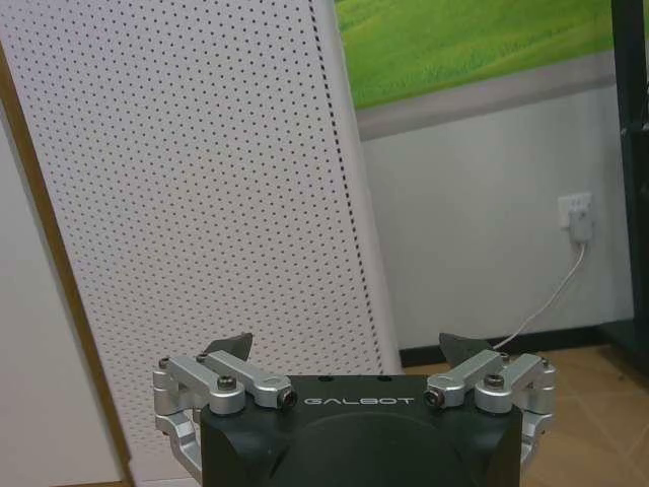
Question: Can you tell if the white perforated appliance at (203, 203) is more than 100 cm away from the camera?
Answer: nope

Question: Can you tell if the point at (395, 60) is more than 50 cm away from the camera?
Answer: yep

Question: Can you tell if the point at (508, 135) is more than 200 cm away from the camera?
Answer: nope

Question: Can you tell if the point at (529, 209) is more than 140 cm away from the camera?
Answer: nope

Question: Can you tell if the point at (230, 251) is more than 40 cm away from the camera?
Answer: yep

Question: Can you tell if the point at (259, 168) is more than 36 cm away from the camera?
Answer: yep

